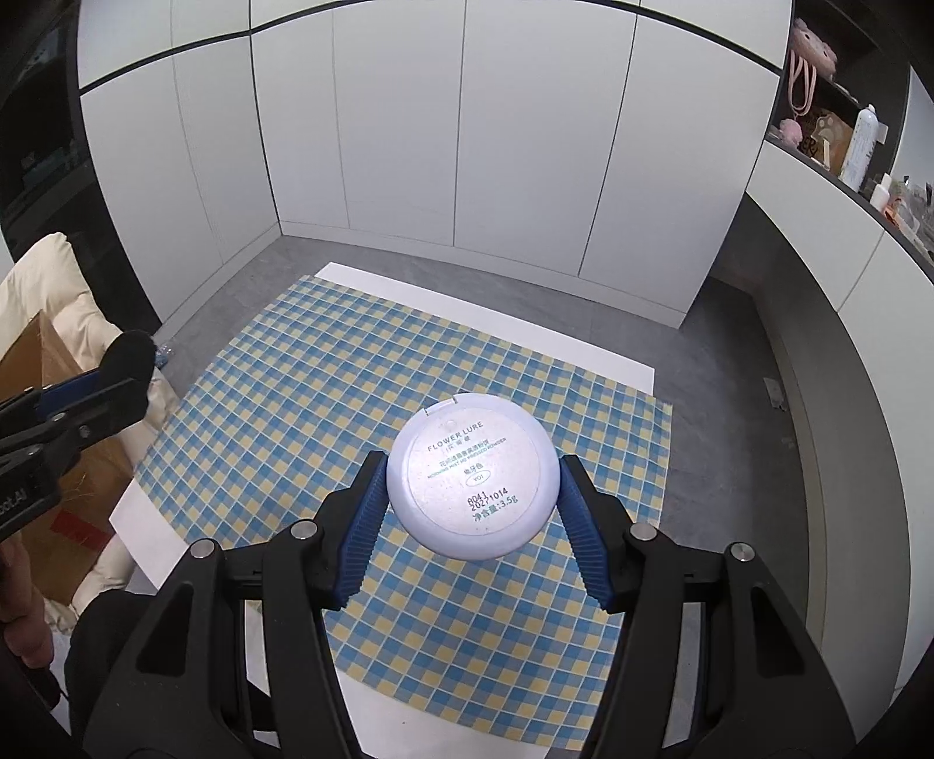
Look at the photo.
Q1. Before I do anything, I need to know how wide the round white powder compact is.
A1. 55 millimetres.

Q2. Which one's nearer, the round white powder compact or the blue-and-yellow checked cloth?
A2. The round white powder compact.

